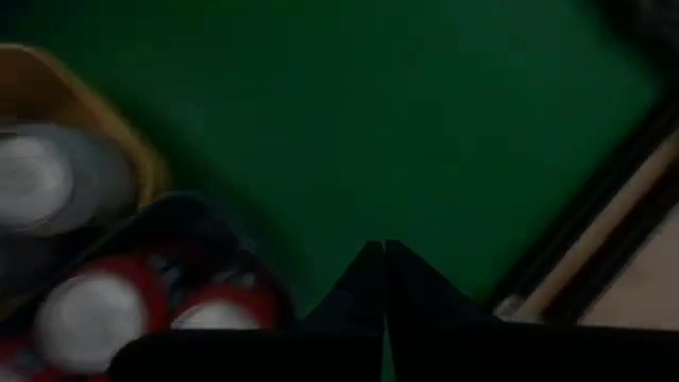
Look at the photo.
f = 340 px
[request] Has point x=624, y=193 got more than 200 mm of space between it and the camera? Return a boolean.
[reply] true
[request] Has point x=420, y=185 got more than 700 mm of space between it and the camera? Return a boolean.
[reply] false
[request] Has point x=358, y=241 got more than 200 mm of space between it and the camera? Return a boolean.
[reply] true
